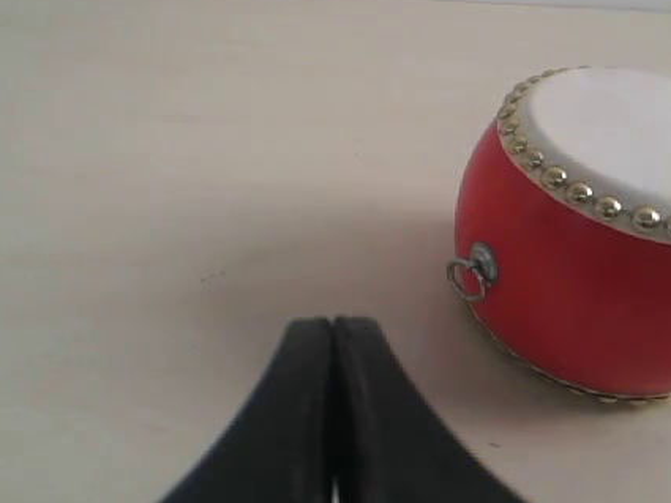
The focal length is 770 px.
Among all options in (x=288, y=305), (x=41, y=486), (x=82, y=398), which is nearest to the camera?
(x=41, y=486)

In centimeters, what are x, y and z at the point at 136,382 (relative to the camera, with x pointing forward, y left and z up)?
(33.0, 8.3, -5.4)

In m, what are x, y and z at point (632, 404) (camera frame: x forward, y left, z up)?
(0.347, -0.127, -0.065)

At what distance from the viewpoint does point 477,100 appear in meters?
0.54

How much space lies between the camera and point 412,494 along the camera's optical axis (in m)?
0.07

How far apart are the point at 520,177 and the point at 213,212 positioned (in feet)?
0.58

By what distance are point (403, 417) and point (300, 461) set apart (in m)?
0.01

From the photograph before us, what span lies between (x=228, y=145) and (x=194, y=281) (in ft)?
0.39

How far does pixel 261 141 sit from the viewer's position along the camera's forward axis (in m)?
0.47

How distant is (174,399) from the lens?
32.5cm

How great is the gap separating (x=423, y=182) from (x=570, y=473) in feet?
0.63

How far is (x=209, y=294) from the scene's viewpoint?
14.59 inches

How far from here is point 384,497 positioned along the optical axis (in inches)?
2.91

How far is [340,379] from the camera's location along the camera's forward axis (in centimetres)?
9.8

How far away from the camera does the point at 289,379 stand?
97mm

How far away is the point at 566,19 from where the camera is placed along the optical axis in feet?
2.15

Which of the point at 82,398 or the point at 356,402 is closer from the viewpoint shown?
the point at 356,402

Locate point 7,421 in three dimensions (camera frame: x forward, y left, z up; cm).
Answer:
(31.0, 12.7, -6.5)

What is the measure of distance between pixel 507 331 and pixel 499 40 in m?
0.35

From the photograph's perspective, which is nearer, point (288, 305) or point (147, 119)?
point (288, 305)

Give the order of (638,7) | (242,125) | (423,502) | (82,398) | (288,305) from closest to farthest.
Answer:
(423,502) → (82,398) → (288,305) → (242,125) → (638,7)
